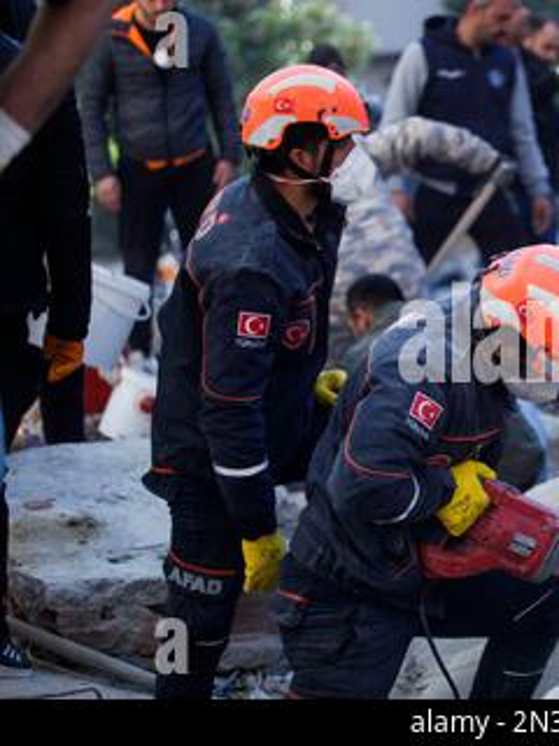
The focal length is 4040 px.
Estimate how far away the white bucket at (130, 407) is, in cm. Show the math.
Edge pixels: (138, 369), (118, 440)
Real size ≈ 30.2 cm
Size in the image = √((138 − 118)² + (440 − 369)²) = 74 px
Distance from the camera = focal length × real size / size in the image = 4040 × 30.2 / 74 = 1648.8 cm
